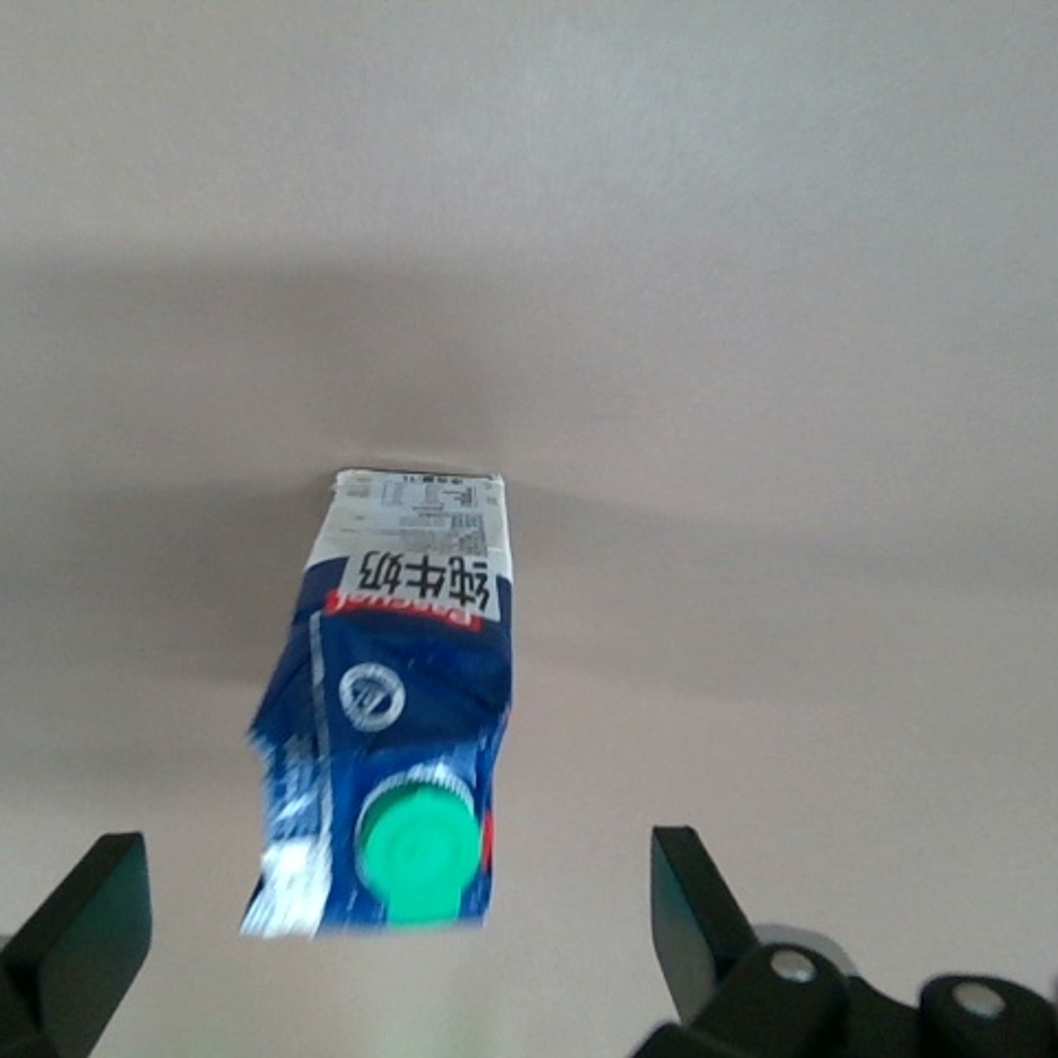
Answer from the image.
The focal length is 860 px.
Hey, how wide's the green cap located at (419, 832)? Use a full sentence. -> Edge to edge, the green cap located at (419, 832) spans 1.2 in.
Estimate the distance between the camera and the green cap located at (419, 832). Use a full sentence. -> The z-distance from the camera to the green cap located at (419, 832) is 8.4 in.
